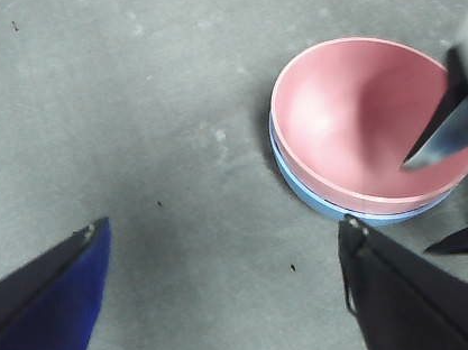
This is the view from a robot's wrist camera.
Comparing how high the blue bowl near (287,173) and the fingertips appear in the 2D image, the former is higher.
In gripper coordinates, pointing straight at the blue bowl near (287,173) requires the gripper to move down.
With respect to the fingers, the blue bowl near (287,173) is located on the right.
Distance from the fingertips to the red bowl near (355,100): 13.7 inches.
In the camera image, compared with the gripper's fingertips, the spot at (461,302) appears lower.
